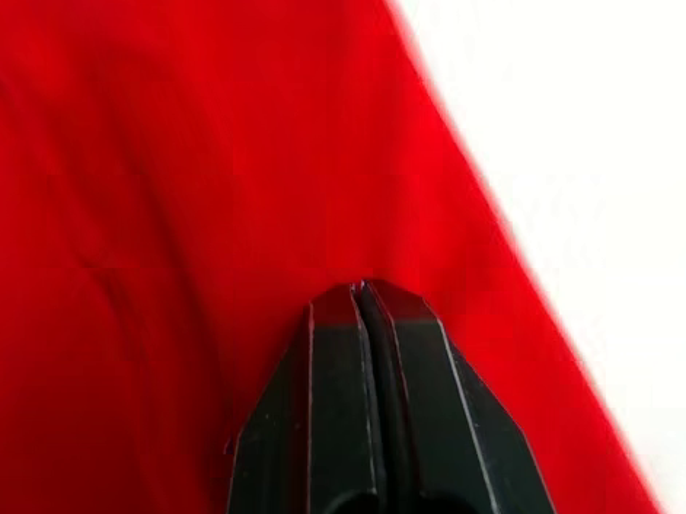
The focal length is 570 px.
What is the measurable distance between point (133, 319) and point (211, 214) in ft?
0.071

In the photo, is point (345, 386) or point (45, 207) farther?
point (45, 207)

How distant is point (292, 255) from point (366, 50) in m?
0.042

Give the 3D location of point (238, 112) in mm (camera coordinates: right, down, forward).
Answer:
(-19, -26, 101)

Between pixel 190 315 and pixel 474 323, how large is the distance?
0.157 feet

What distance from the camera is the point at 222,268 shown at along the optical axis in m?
0.096

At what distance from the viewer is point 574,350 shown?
108 mm

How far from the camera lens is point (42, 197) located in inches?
3.69

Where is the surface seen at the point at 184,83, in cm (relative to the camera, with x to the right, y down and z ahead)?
(-2.8, -3.1, 10.0)

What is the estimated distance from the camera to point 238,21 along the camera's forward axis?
10.5cm

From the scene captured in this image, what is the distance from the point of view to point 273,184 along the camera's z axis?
0.099 m

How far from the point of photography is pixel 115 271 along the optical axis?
94 millimetres

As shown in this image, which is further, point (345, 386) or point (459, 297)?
point (459, 297)

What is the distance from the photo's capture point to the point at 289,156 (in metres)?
0.101

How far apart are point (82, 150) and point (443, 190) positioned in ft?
0.206

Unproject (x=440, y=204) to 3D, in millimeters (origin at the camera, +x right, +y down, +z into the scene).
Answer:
(17, -9, 101)

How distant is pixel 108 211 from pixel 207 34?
0.038 meters

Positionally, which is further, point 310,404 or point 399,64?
point 399,64

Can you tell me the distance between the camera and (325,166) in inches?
3.98

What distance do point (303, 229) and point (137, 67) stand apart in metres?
0.041

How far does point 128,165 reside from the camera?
0.095m
